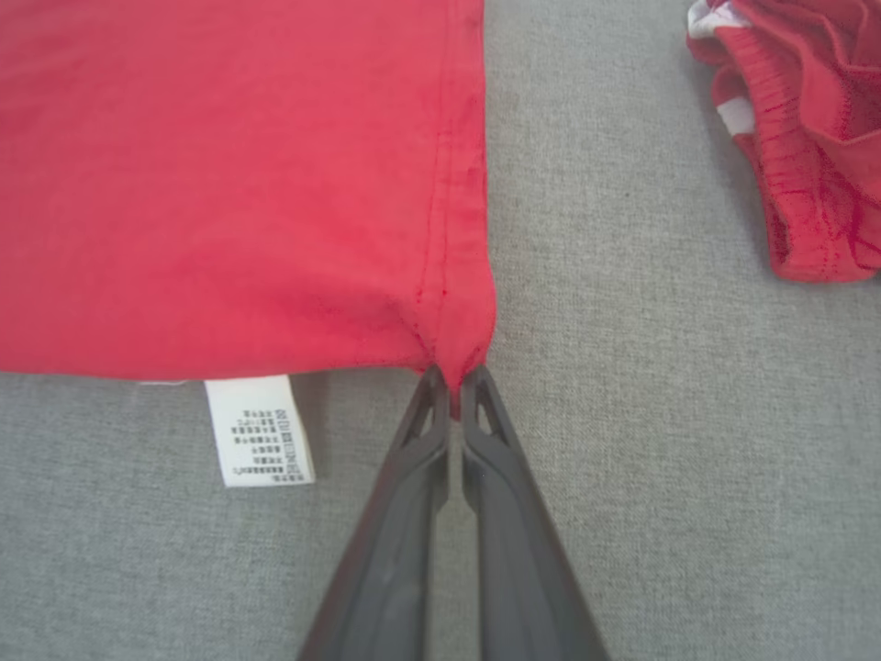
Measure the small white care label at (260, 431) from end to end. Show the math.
Physical size ≈ 3.0 cm
Edge pixels: (251, 379), (270, 486)
Apparent size = √((270 − 251)² + (486 − 379)²) = 109 px
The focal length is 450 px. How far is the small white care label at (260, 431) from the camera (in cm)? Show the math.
Depth = focal length × physical size / apparent size = 450 × 3.0 / 109 = 12.4 cm
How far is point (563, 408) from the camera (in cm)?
14.2
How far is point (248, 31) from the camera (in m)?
0.182
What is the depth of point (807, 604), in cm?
13.0
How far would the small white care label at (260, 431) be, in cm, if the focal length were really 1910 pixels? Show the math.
Depth = focal length × physical size / apparent size = 1910 × 3.0 / 109 = 52.6 cm
